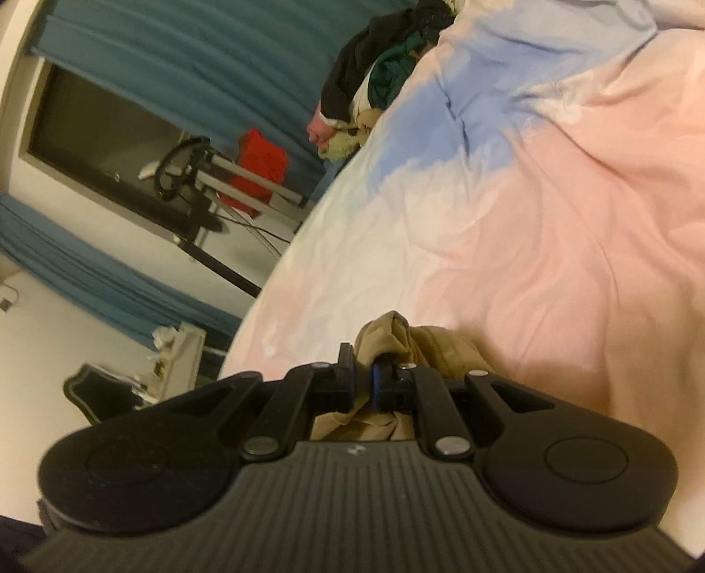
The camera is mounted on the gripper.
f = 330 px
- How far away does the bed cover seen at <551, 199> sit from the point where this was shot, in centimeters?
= 18
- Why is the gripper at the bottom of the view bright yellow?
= It isn't yellow; the gripper is black or dark grey.
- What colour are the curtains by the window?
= The curtains are blue.
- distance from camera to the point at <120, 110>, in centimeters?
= 125
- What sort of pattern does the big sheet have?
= Soft, blurry patches of colour
